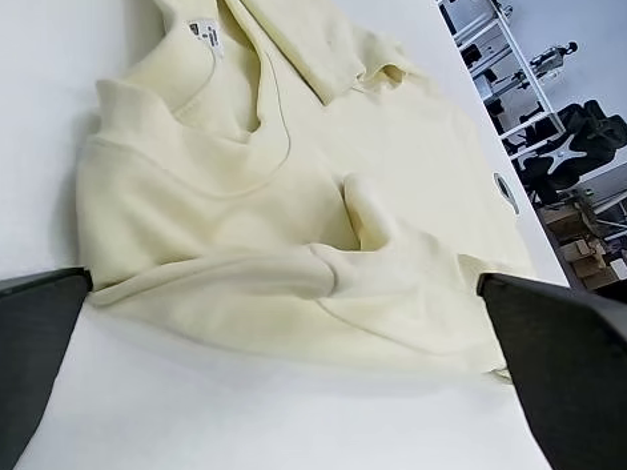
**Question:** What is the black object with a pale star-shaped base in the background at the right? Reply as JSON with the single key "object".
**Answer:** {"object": "office chair"}

**Question:** Given the surface at (x=361, y=460) and the surface at (x=454, y=430), return the one farther from the camera. Reply in plain English.
**Answer:** The surface at (x=454, y=430) is deeper.

**Question:** Check the photo: how much farther is the surface at (x=418, y=119) than the surface at (x=232, y=180) (inches)? Reply in plain English.
**Answer:** The surface at (x=418, y=119) is 8 inches farther back.

**Question:** If I'm looking through this camera, how far away is the shirt at (x=264, y=219) (inches)? Reply in plain English.
**Answer:** Roughly 6 inches.

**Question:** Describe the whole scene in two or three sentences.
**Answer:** A pale yellow long-sleeved top lies rumpled on a white table, with a dark gripper finger at each side of the view. Beyond the table's edge, the room holds a metal frame, black seating and some brown boxes.

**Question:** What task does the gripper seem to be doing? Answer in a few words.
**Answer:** Handling or folding a garment

**Question:** So how far away from us is the surface at (x=236, y=380) in this picture (inches)? Reply in plain English.
**Answer:** Close to 5 inches.

